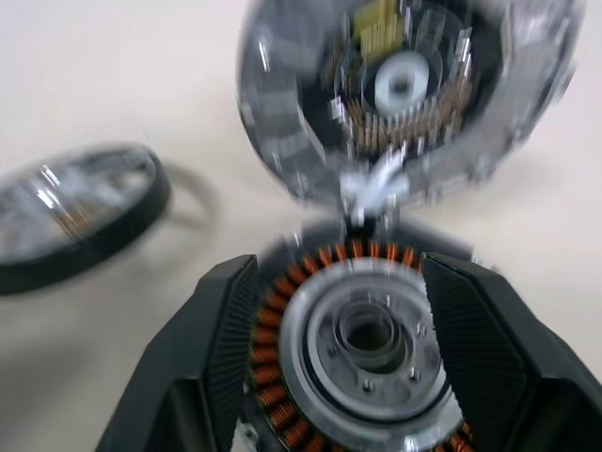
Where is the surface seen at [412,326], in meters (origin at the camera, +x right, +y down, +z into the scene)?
(0.035, 0.032, 0.117)

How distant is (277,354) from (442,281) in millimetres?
52

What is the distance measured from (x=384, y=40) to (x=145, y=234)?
101mm

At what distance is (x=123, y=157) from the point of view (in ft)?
0.53

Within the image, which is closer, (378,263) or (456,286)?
(456,286)

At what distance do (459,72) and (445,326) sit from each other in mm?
71

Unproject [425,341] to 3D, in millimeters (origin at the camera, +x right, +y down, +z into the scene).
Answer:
(39, 36, 114)

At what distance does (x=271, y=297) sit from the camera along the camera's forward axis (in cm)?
12.1

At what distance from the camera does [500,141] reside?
0.391ft

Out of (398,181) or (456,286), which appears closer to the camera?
(456,286)

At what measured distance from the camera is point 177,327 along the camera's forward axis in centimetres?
6.8

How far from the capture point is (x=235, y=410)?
0.08m

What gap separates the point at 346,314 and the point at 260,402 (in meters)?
0.04

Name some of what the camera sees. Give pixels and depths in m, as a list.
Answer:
- single lid (404,94): 0.109 m
- motor housing (362,349): 0.114 m

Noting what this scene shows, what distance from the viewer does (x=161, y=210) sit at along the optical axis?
0.458ft

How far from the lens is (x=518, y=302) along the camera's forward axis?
7.2cm

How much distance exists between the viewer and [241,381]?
0.09m
